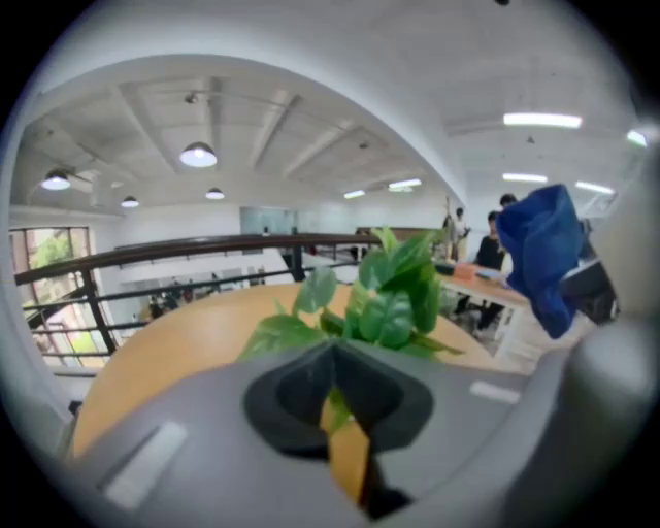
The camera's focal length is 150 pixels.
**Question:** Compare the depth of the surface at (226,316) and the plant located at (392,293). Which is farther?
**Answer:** The surface at (226,316), by depth.

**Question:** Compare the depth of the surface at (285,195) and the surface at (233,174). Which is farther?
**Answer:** The surface at (285,195), by depth.

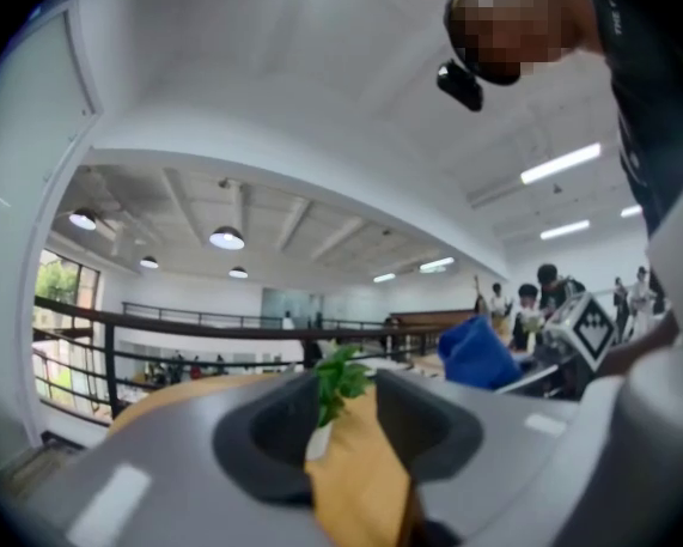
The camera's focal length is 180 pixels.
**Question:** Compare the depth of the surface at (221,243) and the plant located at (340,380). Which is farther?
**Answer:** The surface at (221,243), by depth.

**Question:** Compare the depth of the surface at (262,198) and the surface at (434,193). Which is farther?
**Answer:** The surface at (262,198), by depth.

